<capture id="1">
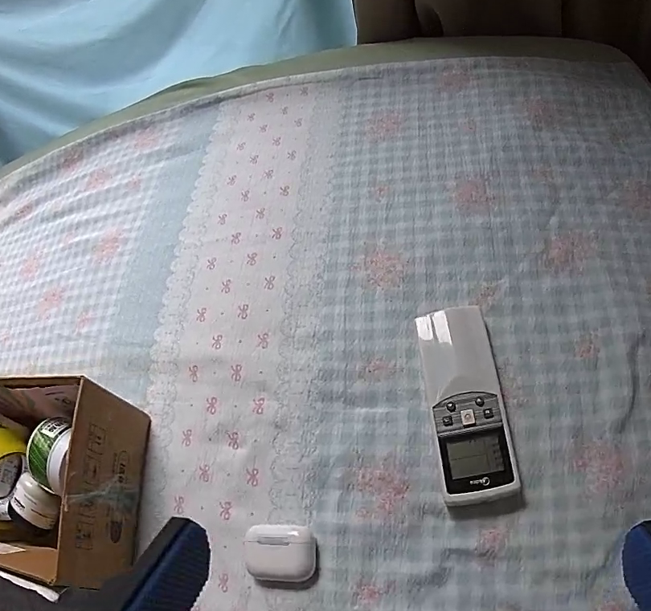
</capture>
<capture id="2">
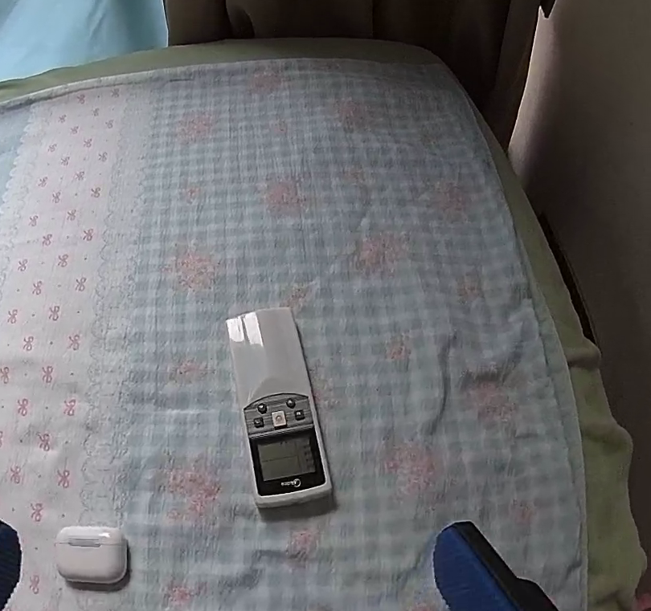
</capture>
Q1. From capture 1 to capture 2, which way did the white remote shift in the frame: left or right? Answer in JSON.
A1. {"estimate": "left"}

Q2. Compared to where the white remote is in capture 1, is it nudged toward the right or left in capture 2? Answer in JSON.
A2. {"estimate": "left"}

